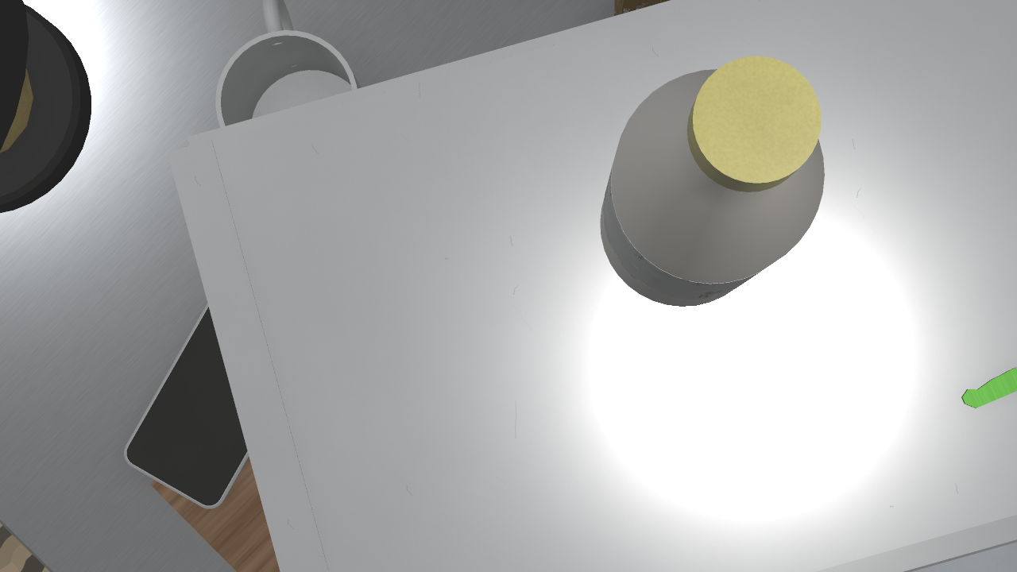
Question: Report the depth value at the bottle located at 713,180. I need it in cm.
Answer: 44

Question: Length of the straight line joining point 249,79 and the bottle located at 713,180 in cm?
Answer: 68

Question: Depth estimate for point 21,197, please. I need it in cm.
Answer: 110

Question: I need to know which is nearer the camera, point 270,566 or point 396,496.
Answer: point 396,496

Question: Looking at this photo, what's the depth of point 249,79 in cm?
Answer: 108

